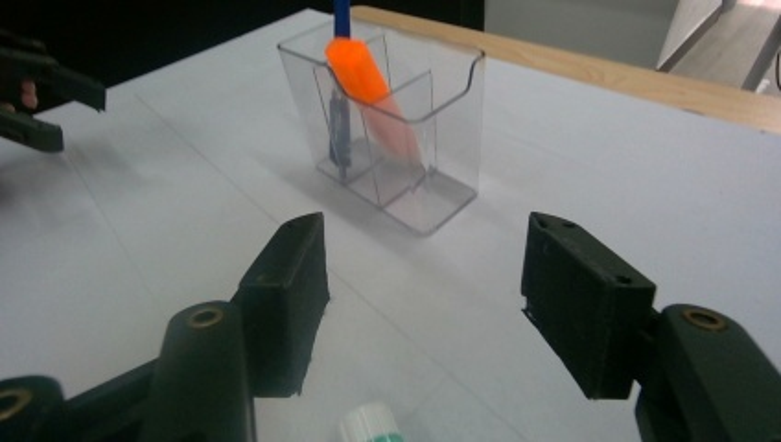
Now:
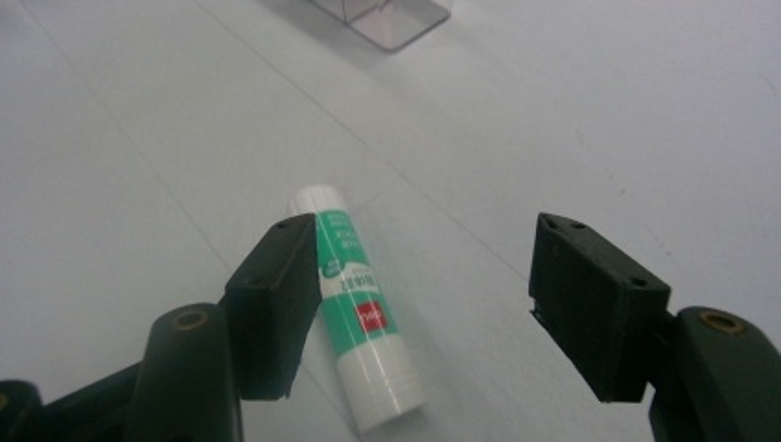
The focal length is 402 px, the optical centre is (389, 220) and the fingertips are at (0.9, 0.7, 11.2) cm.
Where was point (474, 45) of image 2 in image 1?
[504, 222]
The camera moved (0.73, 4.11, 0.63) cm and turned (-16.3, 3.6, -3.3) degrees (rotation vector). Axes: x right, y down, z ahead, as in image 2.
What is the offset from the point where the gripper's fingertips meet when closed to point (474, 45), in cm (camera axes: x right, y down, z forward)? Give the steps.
Same point in image 1: (504, 222)
Lens distortion: small
Corrected for the turn = (504, 222) rotated by (16.3, -3.6, 3.3) degrees = (484, 112)
Parallax in y = 112 − 45 = 67 px
Pixels from centre = 112 − 220 = -108 px
Depth = (focal length × move down − pixels from centre × move ahead) ÷ parallax = (402 × 4.11 − (-108) × 0.63) ÷ 67 = (1652.22 − (-68.04)) ÷ 67 = 1720.26 ÷ 67 = 25.7 cm
Right of the camera = (x − centre x) × depth ÷ focal length = (474 − 389) × 25.7 ÷ 402 = 5.4 cm
Down from the camera = (y − centre y) × depth ÷ focal length = (45 − 220) × 25.7 ÷ 402 = -11.2 cm
Offset = (right, down, depth) − fingertips = (5.4, -11.2, 25.7) − (0.9, 0.7, 11.2) = (4.5, -11.9, 14.5) cm
Between the fingers? no
